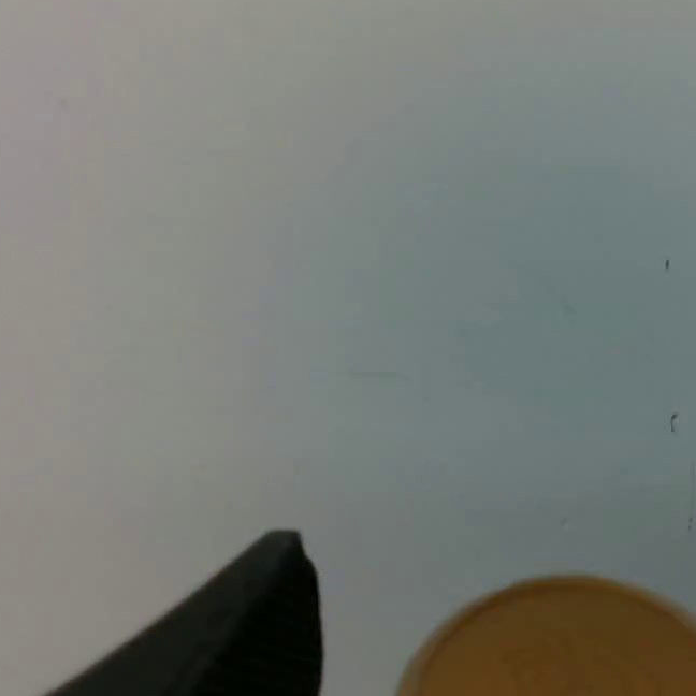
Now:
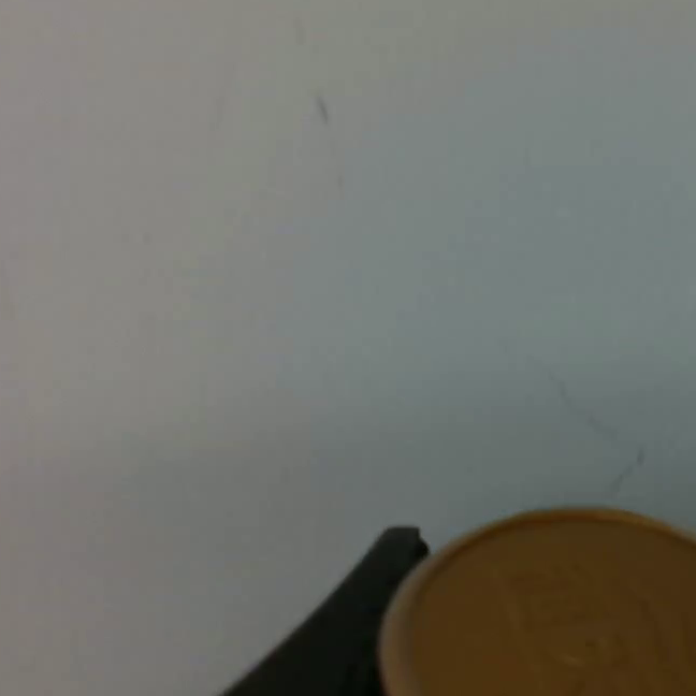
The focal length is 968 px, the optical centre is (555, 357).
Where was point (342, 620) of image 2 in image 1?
on the gripper
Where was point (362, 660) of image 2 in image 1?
on the gripper
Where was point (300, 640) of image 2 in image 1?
on the gripper
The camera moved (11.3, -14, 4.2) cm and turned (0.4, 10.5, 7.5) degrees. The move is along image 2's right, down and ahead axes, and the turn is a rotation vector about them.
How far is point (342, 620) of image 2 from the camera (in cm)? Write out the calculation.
In image 1: it moves with the camera, so can't triangulate
Depth ≈ 9.1 cm
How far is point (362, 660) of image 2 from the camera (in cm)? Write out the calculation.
In image 1: it moves with the camera, so can't triangulate
Depth ≈ 8.4 cm
